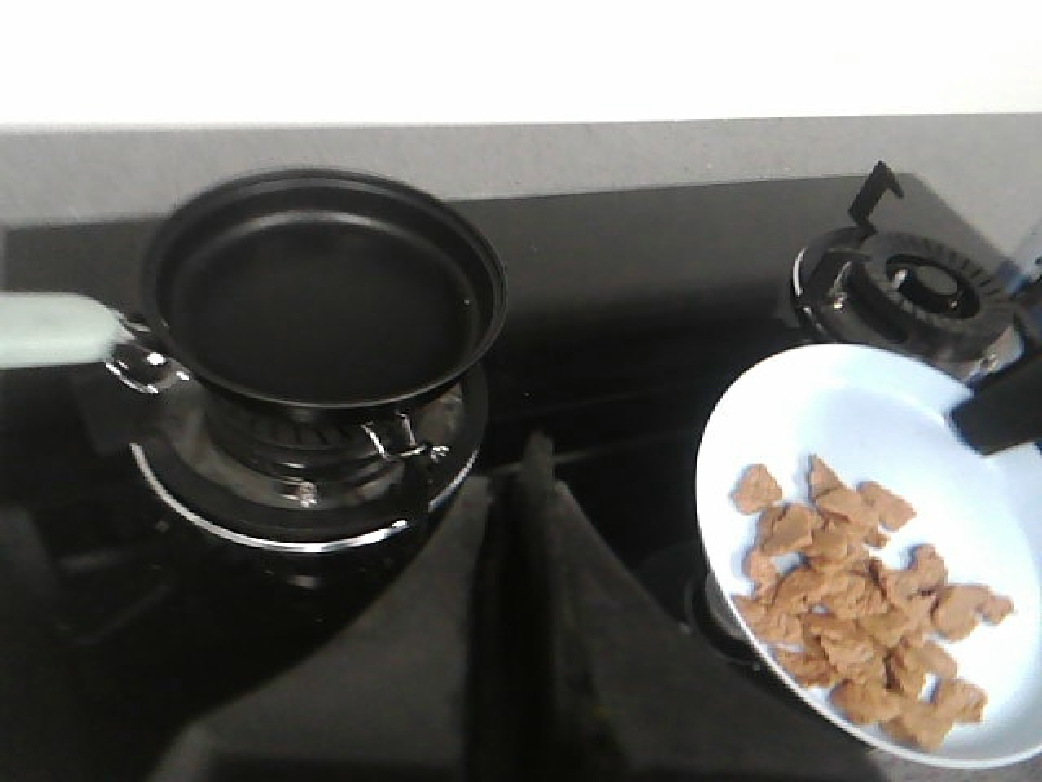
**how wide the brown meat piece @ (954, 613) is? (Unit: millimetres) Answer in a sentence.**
The real width of the brown meat piece @ (954, 613) is roughly 17 mm.

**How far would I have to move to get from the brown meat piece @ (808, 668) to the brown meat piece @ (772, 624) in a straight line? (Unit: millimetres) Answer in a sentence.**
The distance of the brown meat piece @ (808, 668) from the brown meat piece @ (772, 624) is about 19 mm.

